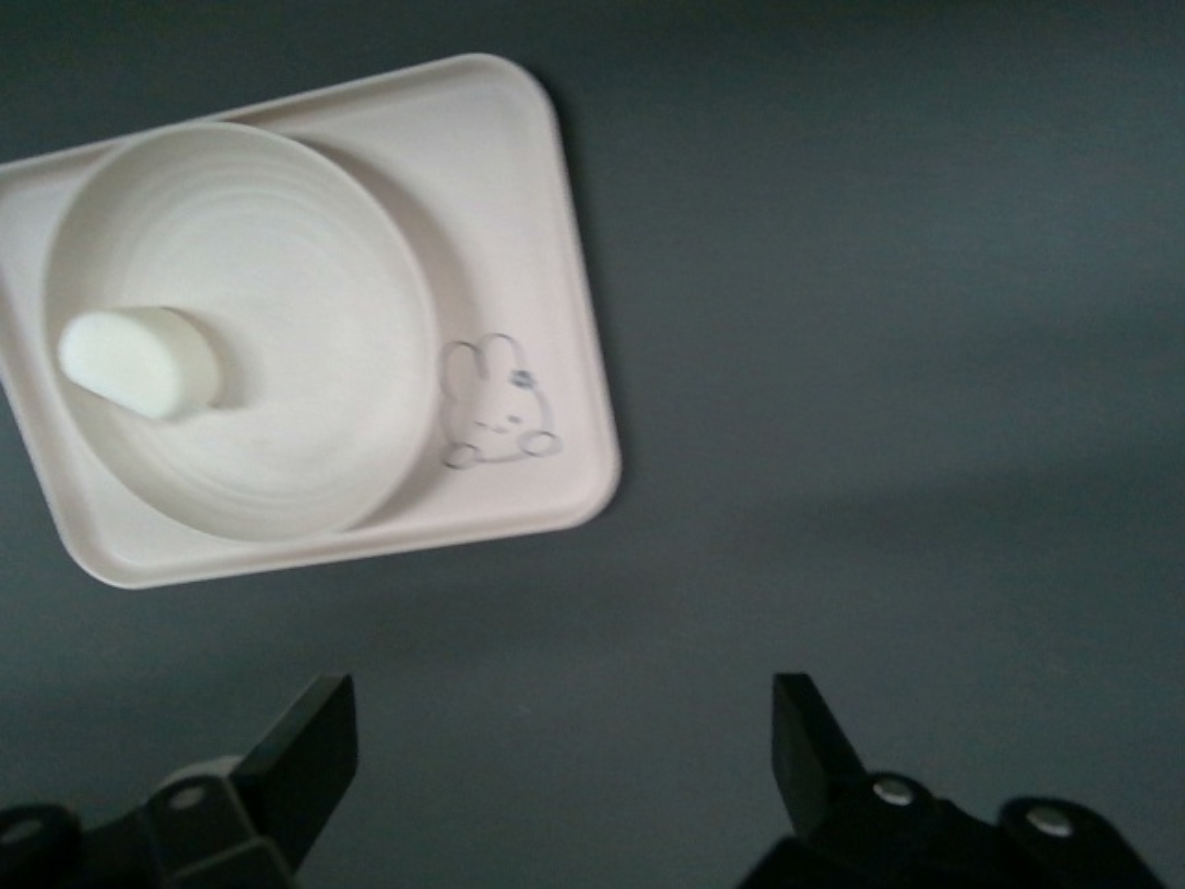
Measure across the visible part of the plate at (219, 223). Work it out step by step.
Real size ≈ 20.7 cm
Edge pixels: (87, 179), (396, 488)
Apparent size = √((396 - 87)² + (488 - 179)²) = 437 px
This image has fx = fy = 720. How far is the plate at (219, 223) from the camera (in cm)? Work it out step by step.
Depth = focal length × real size / apparent size = 720 × 20.7 / 437 = 34.1 cm
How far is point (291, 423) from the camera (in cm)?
37.0
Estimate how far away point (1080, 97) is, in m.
0.307
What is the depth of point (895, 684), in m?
0.376
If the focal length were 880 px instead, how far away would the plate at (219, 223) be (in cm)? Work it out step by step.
Depth = focal length × real size / apparent size = 880 × 20.7 / 437 = 41.7 cm
